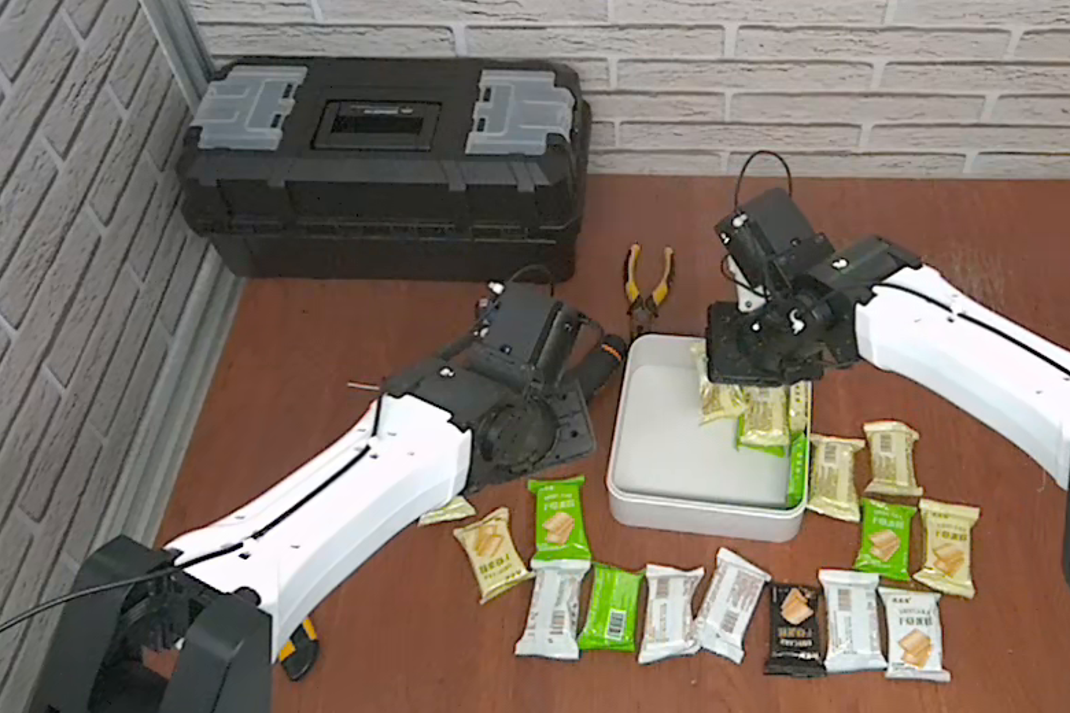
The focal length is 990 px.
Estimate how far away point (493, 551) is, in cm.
91.1
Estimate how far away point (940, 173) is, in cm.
126.5
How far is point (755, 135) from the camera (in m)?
1.220
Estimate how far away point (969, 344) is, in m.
0.608
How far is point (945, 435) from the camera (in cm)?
100.7
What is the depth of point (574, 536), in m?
0.922
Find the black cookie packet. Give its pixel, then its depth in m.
(796, 614), 0.875 m
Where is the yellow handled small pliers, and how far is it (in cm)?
(641, 317), 109.2 cm
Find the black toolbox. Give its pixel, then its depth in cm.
(430, 170), 100.7 cm
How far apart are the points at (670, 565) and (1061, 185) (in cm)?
70.7
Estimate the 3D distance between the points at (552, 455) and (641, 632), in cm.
19.8
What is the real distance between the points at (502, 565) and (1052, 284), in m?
0.686
